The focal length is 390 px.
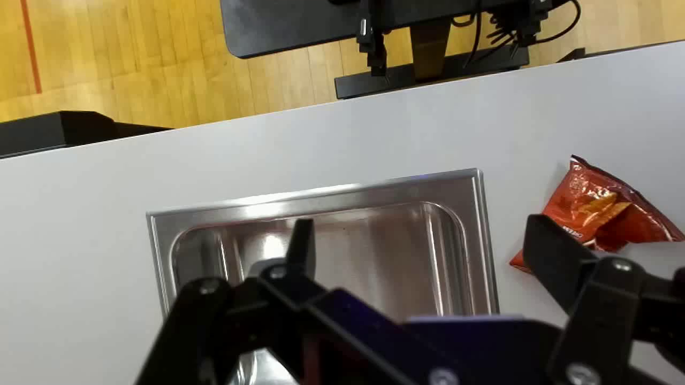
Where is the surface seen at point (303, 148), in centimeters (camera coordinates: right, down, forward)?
(-5.9, -5.4, 53.5)

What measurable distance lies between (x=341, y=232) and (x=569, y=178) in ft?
1.014

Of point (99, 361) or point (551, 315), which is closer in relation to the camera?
point (551, 315)

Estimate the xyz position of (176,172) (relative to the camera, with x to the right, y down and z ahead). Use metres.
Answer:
(-0.250, -0.022, 0.577)

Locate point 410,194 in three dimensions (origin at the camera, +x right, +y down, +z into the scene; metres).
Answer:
(0.083, 0.008, 0.509)

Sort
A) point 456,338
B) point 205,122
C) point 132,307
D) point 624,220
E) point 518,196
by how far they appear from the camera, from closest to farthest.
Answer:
point 456,338, point 624,220, point 518,196, point 132,307, point 205,122

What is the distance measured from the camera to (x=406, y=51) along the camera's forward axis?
1328 millimetres

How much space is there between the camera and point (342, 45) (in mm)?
1424

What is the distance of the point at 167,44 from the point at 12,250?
1.158 metres

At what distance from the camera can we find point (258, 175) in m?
0.551

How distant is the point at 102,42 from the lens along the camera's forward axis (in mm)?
1633

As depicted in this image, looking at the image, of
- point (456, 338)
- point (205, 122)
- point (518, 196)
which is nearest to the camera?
point (456, 338)

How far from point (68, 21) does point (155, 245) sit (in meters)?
1.609

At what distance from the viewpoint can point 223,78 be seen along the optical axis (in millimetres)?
1528

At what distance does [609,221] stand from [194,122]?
1.483 metres

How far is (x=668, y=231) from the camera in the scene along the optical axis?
401 millimetres

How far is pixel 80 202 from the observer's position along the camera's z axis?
2.013 ft

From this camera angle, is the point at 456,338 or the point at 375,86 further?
the point at 375,86

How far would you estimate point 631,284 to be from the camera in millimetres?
100

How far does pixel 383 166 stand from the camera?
51.5 centimetres

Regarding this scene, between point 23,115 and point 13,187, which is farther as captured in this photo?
point 23,115

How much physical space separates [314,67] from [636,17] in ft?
3.452

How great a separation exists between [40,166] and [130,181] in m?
0.165
